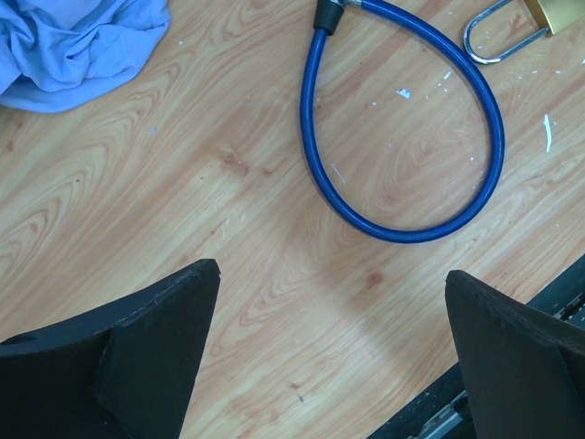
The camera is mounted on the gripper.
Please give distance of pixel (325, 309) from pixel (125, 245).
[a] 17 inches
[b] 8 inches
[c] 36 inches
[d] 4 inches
b
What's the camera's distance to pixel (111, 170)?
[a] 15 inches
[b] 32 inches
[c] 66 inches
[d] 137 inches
a
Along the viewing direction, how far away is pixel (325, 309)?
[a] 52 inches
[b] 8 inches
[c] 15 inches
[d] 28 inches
c
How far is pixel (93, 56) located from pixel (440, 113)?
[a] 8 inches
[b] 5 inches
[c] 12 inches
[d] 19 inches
c
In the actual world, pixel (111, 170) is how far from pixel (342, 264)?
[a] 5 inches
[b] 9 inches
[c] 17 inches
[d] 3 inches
b
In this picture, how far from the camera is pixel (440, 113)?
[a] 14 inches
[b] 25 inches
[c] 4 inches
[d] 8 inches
a
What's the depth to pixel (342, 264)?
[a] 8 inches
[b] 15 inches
b
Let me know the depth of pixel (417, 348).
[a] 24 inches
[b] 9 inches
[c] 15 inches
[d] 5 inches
c
